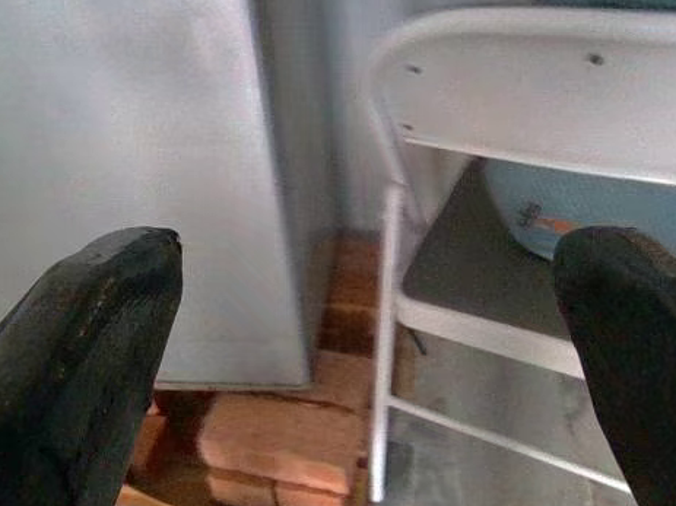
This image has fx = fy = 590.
point x=390, y=0 range from camera ... 0.868 m
point x=59, y=420 range from camera ... 0.062 m
point x=234, y=460 range from camera ... 0.784 m
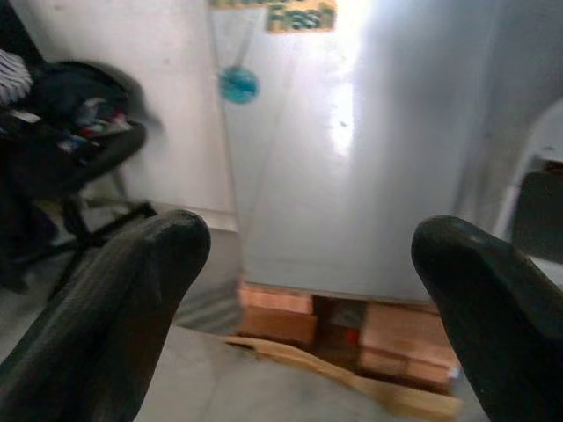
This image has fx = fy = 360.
point x=331, y=257 range from camera ... 0.830 m
point x=115, y=283 range from camera ... 0.064 m
point x=480, y=114 range from camera ... 0.578 m
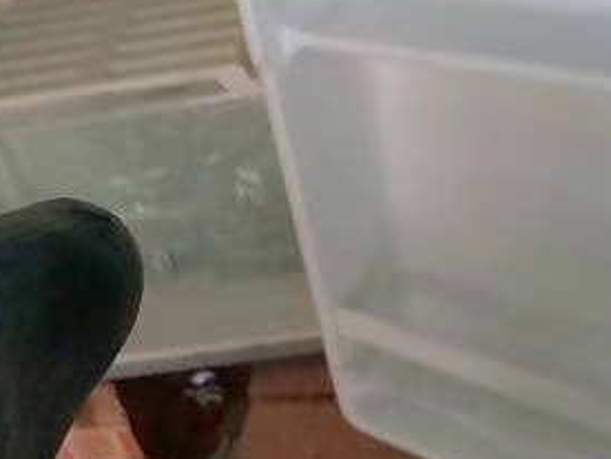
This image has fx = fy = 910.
point x=116, y=437 range from camera ... 0.942 m
point x=503, y=25 range from camera ... 0.459 m
point x=359, y=293 range from camera ... 0.638 m
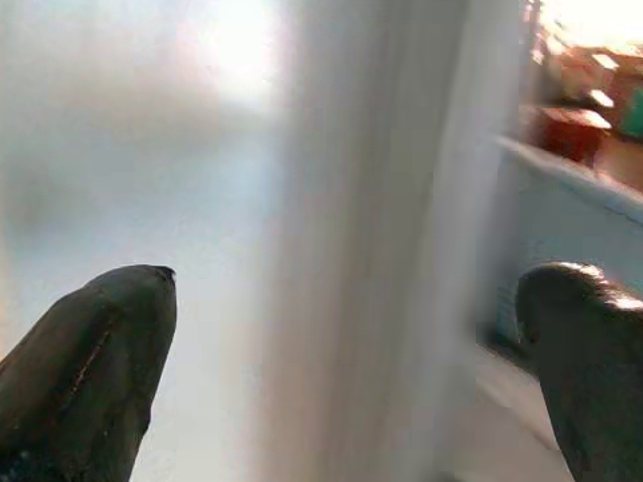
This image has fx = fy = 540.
point x=102, y=406 range from camera ... 0.066 m
point x=116, y=418 range from camera ... 0.068 m
point x=616, y=417 range from camera ... 0.072 m
